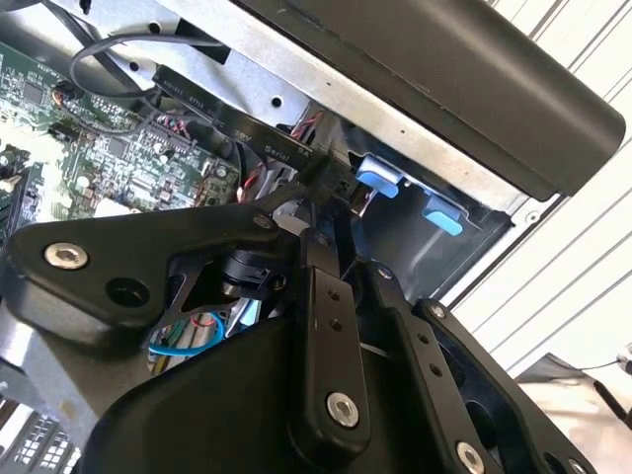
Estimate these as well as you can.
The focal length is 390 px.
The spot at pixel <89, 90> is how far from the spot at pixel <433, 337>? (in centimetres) 27.1 centimetres
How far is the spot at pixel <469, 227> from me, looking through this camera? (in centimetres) 16.4 centimetres
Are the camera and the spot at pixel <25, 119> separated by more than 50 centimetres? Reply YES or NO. NO
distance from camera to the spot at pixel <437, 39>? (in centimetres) 11.1 centimetres
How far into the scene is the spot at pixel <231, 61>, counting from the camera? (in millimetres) 178 millimetres
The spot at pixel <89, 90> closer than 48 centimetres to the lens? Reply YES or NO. YES
